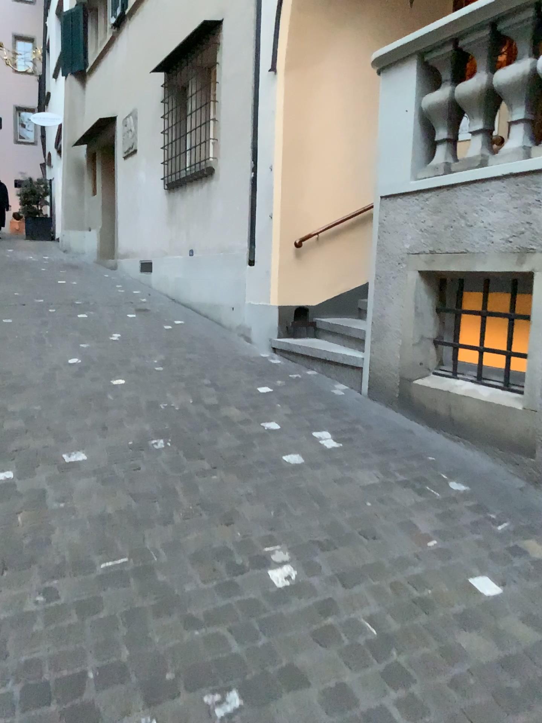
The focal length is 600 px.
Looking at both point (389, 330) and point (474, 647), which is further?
point (389, 330)

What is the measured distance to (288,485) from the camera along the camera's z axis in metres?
2.84

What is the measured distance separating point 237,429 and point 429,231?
167 centimetres

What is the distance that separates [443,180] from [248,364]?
2.04 metres

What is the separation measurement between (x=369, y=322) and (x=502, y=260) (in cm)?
117

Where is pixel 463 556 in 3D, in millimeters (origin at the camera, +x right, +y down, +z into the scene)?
(755, 793, 2338)

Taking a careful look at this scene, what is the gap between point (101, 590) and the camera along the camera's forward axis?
2.01 m

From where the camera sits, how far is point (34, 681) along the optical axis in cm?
163

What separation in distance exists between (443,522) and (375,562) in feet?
1.56

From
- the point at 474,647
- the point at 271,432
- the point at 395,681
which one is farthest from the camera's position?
the point at 271,432

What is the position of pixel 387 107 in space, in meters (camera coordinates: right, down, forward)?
(0.78, -1.64, 3.98)

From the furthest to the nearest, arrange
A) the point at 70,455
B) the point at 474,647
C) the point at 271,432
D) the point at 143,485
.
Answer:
the point at 271,432 > the point at 70,455 > the point at 143,485 > the point at 474,647

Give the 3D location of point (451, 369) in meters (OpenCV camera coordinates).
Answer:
(1.17, 0.11, 3.83)

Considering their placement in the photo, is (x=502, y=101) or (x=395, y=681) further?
(x=502, y=101)

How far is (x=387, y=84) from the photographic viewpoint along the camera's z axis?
396 cm

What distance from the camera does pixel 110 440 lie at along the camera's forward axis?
126 inches

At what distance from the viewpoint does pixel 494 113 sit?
324 centimetres

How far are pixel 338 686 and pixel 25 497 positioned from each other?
1.57m

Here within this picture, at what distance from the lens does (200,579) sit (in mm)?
2094

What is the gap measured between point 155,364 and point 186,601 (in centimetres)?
278

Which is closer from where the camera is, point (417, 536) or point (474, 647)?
point (474, 647)

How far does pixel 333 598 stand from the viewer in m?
2.03

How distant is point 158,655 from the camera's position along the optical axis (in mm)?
1734
